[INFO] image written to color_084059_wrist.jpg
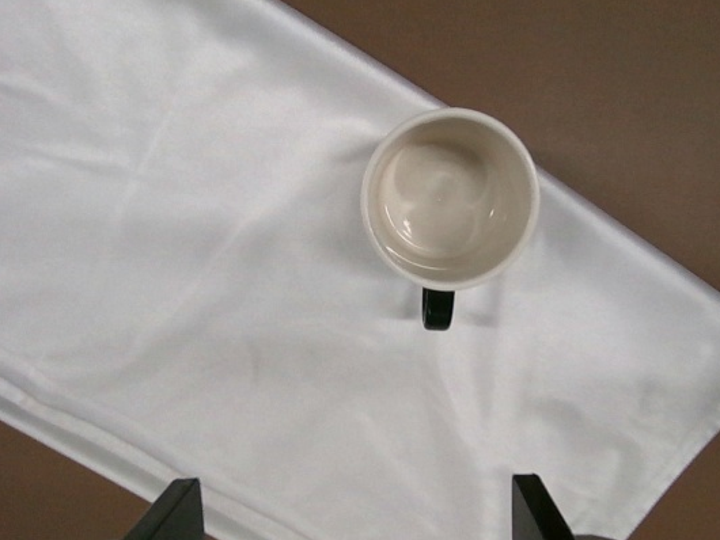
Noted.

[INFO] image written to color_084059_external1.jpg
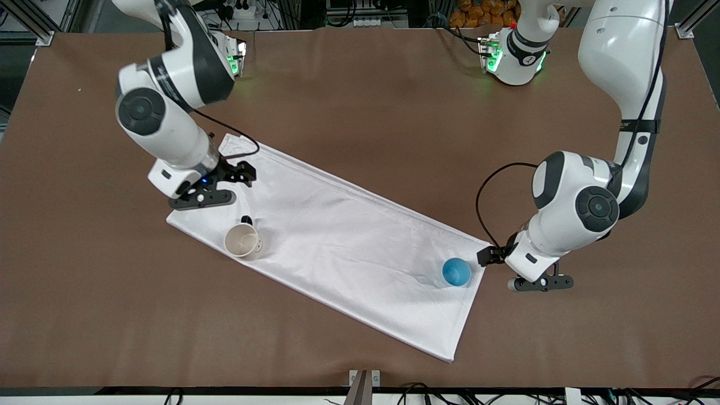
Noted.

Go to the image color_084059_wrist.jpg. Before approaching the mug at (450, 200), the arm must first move 5.2cm to the right and 9.9cm up.
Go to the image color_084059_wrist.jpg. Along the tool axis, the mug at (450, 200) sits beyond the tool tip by 20.6cm.
